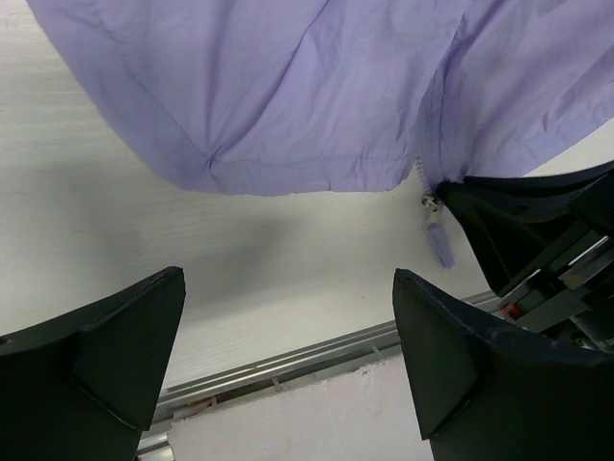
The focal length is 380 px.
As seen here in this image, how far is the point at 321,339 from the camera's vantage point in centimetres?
29.2

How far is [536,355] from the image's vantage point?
0.065 meters

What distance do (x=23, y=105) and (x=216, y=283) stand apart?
127mm

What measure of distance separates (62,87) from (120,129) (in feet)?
0.085

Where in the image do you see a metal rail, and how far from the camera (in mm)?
(289, 356), 288 mm

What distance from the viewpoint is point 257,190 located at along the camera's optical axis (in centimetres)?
20.4

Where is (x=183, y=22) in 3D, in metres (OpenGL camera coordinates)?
(-0.050, 0.084, -0.152)

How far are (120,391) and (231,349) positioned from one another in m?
0.165

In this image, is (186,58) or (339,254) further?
(339,254)

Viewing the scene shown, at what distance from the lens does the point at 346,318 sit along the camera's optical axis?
0.291 meters

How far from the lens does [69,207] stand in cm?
17.2

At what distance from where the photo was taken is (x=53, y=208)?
169 mm

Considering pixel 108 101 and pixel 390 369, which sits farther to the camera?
pixel 390 369

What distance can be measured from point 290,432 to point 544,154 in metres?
0.306

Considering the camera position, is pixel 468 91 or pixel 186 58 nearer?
pixel 186 58

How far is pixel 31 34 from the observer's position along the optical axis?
0.137 metres

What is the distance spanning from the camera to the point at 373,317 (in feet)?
0.995

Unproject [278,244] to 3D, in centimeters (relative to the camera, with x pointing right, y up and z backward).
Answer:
(-1.7, -0.9, -22.9)
